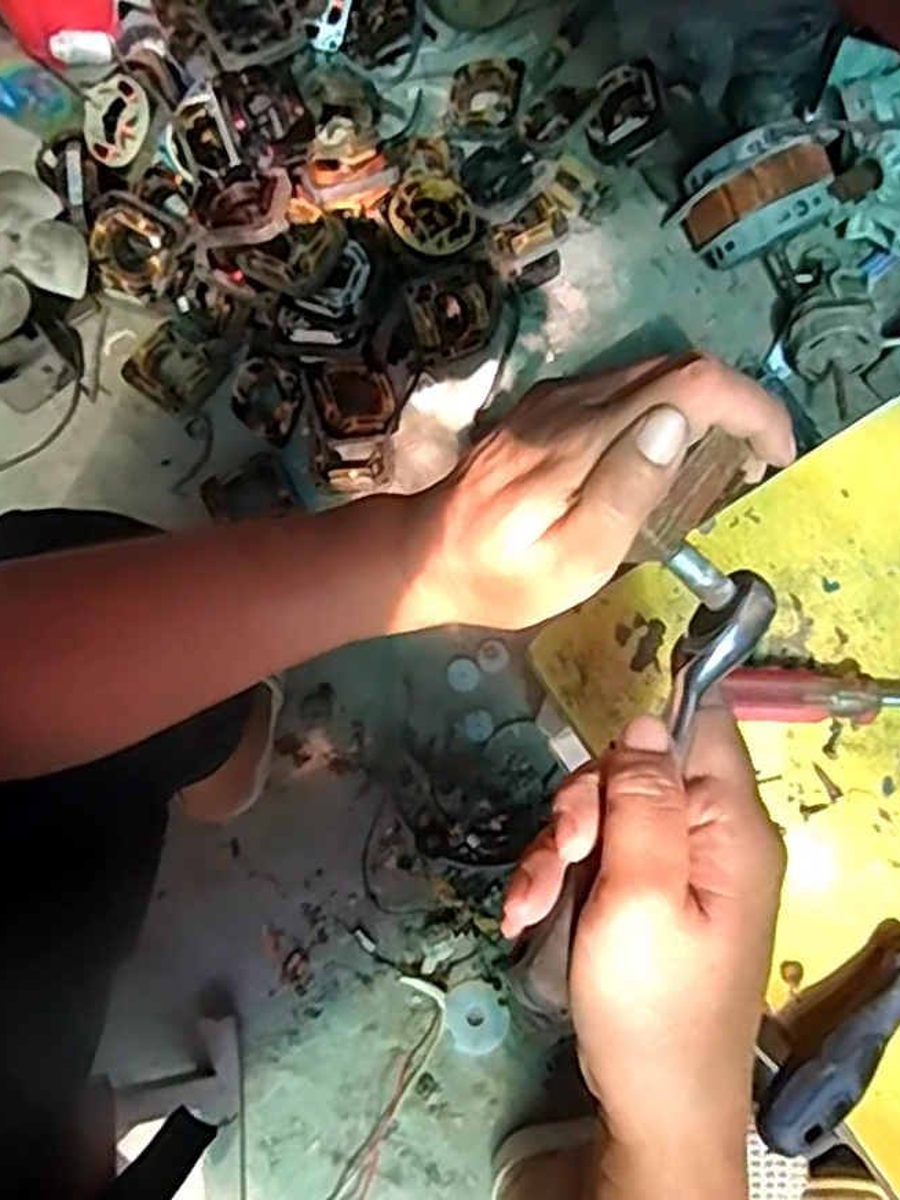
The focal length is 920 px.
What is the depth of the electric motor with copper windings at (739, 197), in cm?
89.4
